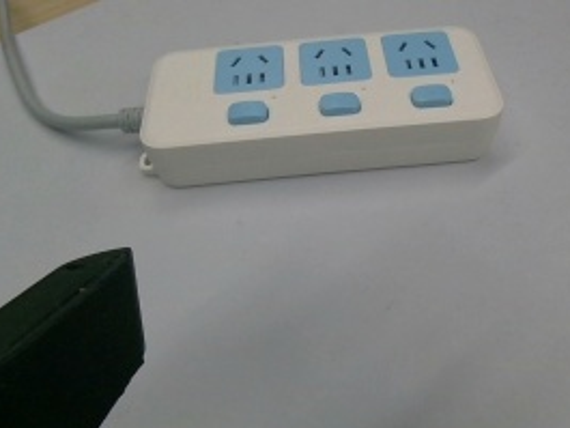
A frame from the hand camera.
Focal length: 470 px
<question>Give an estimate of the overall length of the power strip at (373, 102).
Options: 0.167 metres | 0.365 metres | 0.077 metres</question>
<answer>0.167 metres</answer>
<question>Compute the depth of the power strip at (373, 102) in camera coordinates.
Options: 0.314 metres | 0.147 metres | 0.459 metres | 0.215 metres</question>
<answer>0.215 metres</answer>
